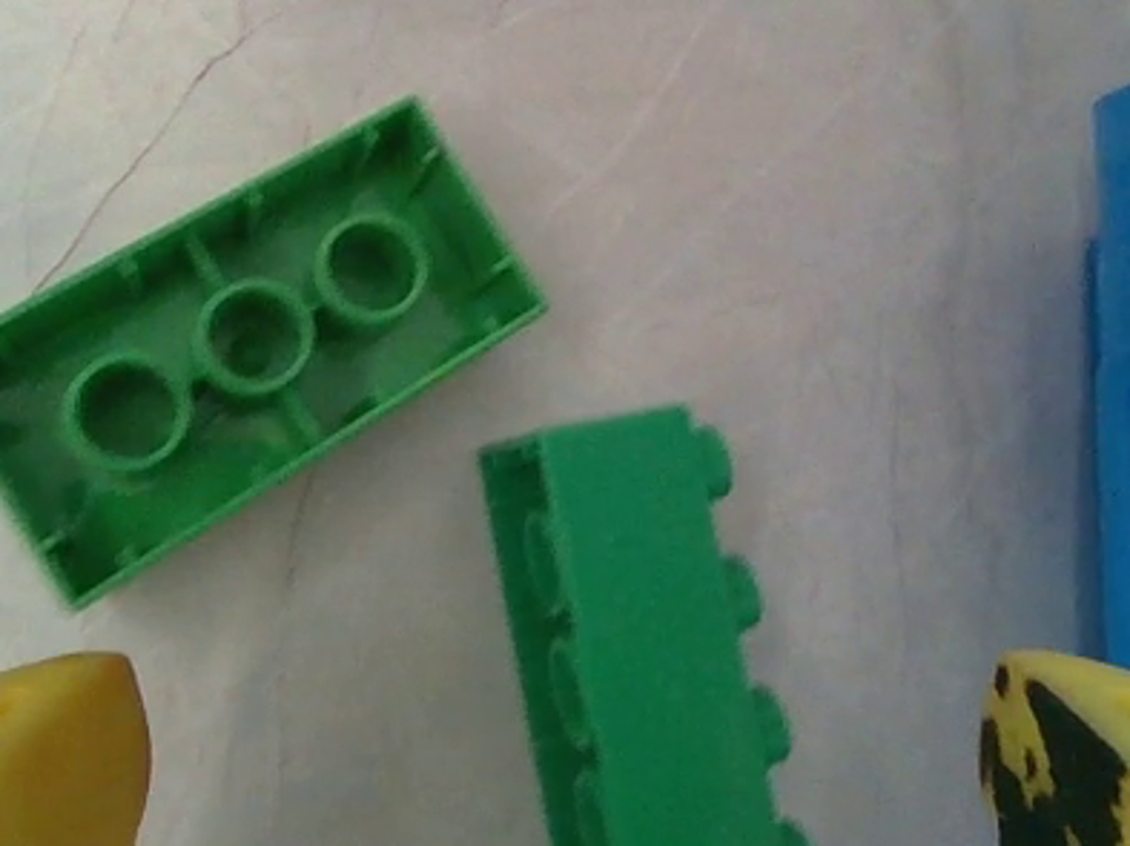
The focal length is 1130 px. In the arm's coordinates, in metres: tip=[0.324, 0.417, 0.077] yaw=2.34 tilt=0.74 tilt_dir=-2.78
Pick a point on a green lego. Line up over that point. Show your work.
Green lego: at (655, 735)
Going straight down, the gripper lands at: (408, 652)
Offset right in the image ≈ 0.020 m
Offset up in the image ≈ -0.007 m
Image right, in the arm's axes = (cos(yaw), sin(yaw)) = (cos(2.34), sin(2.34)) = (-0.696, 0.718)
Image up, in the arm's axes = (-sin(yaw), cos(yaw)) = (-0.718, -0.696)
Move = offset right × image right + offset up × image up = 0.020 × (-0.696, 0.718) + (-0.007) × (-0.718, -0.696) = (-0.009, 0.019) m
Target = tip + move = (0.324, 0.417) + (-0.009, 0.019) = (0.315, 0.436) m
Distance to move = √((-0.009)² + 0.019²) = 0.021 m
Lined up to begin with (within 0.02 m)? 0.021 ≥ 0.02, so no
